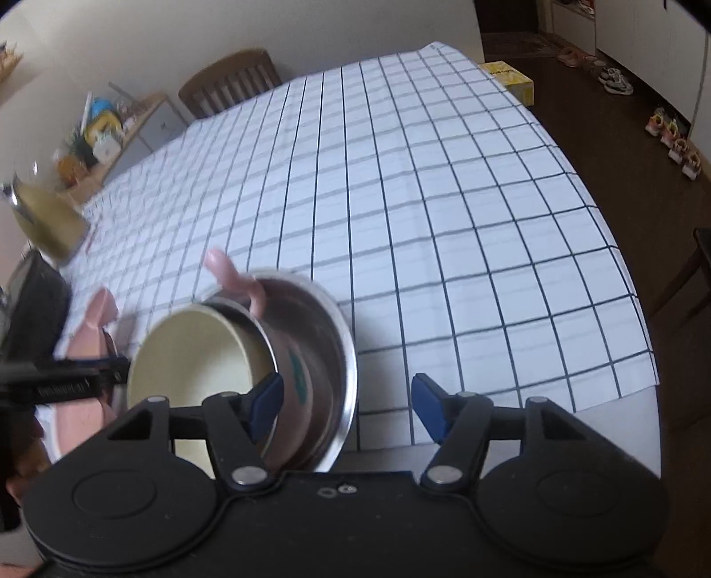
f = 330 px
- ok so the yellow box at (507, 76) and the cream bowl at (191, 356), which one is further away from the camera in this shot
Format: JSON
- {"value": "yellow box"}
- Find the depth of pixel (159, 390). Report lengths in metres. Format: JSON
- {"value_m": 0.182}
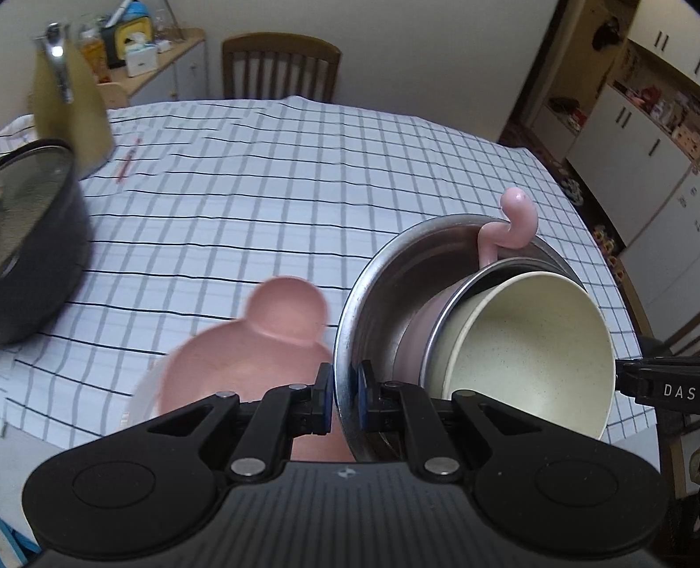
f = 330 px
- ok so pixel (114, 65) and pixel (379, 68), which one is further away from the camera in this shot
Format: JSON
- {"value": "pixel (379, 68)"}
- Find the depth of the cluttered sideboard at (142, 54). Report lengths in metres. Format: JSON
- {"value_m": 0.562}
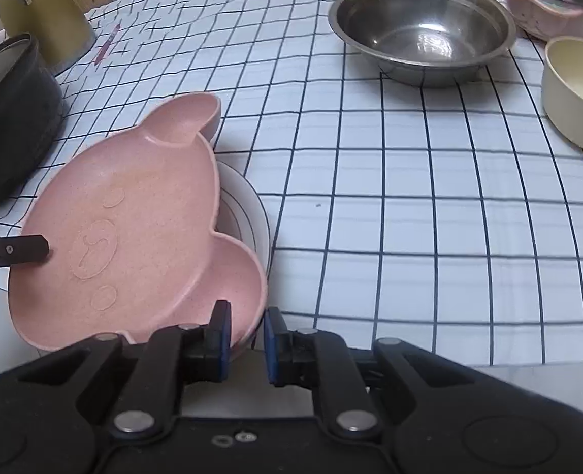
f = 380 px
- ok so pixel (477, 346) and pixel (516, 57), which one is further away from the camera in this shot
Format: JSON
- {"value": "pixel (516, 57)"}
- Find the depth of the steel bowl at (422, 26). Report lengths in metres. Format: JSON
- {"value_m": 0.364}
